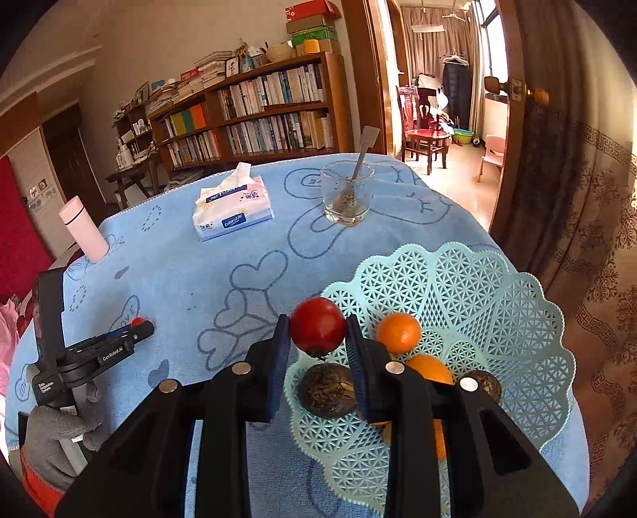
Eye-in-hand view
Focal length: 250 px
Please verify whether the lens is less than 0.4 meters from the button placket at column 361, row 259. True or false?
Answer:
I can't find the button placket in this picture.
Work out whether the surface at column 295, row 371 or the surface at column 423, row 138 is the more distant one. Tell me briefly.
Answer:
The surface at column 423, row 138 is further away.
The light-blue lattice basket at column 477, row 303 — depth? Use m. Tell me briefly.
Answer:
Somewhere near 0.183 meters.
